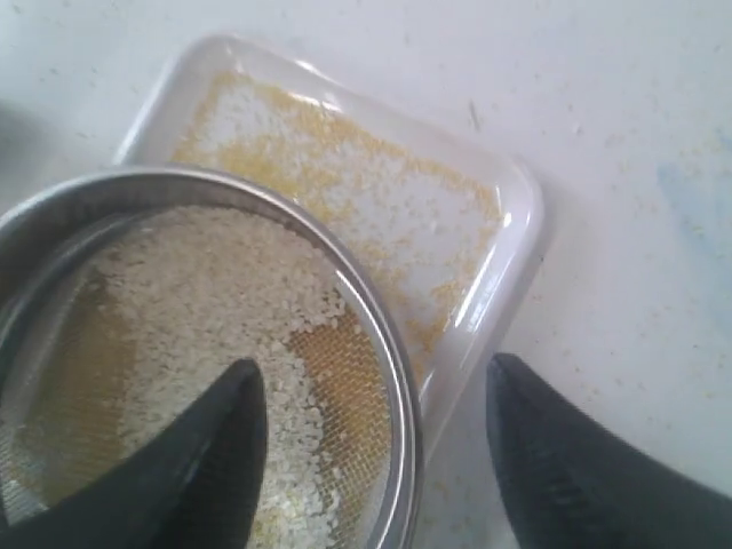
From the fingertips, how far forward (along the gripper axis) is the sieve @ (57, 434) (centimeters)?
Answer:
11.0
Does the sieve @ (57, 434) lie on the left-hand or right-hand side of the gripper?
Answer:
left
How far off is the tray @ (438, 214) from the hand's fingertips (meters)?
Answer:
0.149
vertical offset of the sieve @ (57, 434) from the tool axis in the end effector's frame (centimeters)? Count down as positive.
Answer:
9.2
